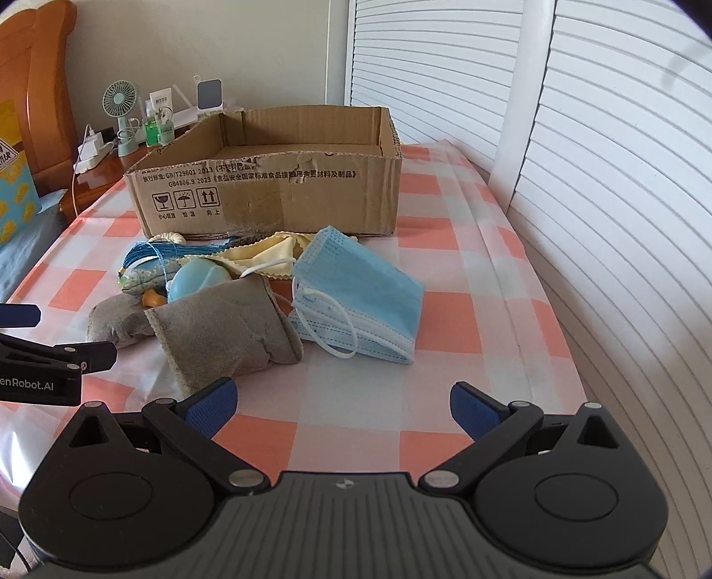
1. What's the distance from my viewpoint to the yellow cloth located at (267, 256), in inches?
8.6 inches
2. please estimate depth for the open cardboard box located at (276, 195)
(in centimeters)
26.6 centimeters
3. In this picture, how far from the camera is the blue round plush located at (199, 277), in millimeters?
195 millimeters
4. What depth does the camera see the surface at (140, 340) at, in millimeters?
210 millimeters
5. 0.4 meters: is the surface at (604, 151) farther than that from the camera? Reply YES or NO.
NO
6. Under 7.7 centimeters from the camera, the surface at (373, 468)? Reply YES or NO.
NO
